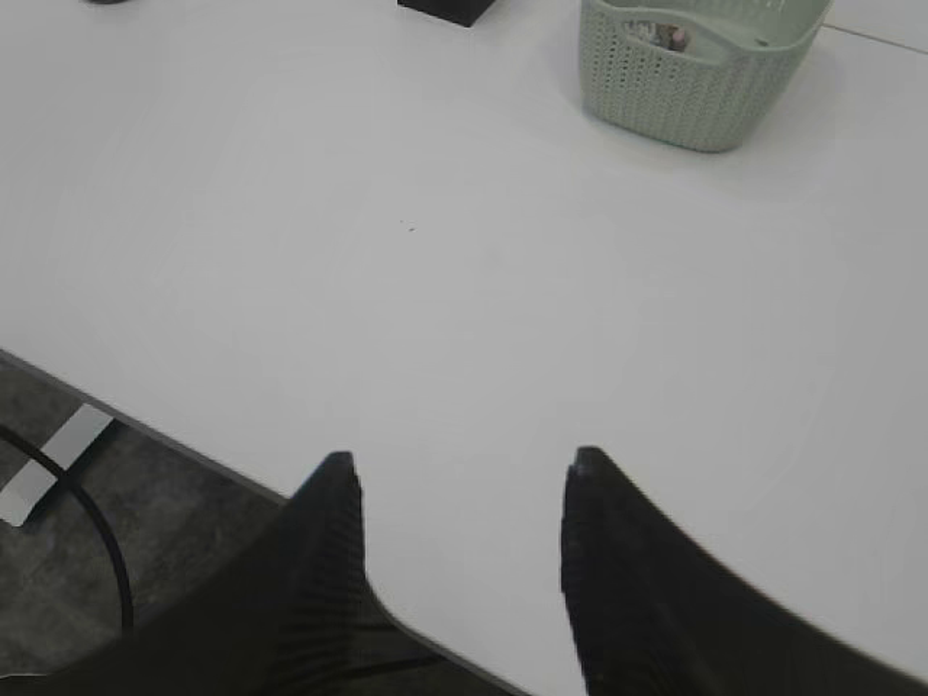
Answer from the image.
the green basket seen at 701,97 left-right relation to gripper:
Right.
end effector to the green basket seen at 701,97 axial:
15.0 inches.
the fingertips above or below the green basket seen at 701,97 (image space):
Below.
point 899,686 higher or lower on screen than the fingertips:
Lower.
